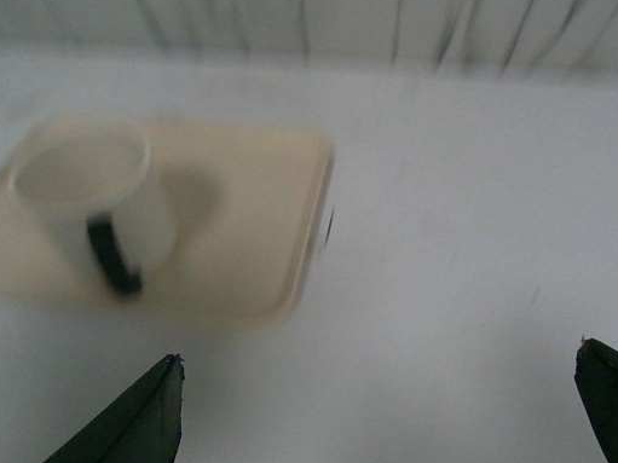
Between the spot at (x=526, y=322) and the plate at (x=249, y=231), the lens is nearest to the spot at (x=526, y=322).
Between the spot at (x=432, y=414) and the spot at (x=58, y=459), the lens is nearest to the spot at (x=58, y=459).
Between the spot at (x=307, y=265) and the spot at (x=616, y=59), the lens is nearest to the spot at (x=307, y=265).
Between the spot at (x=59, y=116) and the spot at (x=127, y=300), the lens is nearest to the spot at (x=127, y=300).
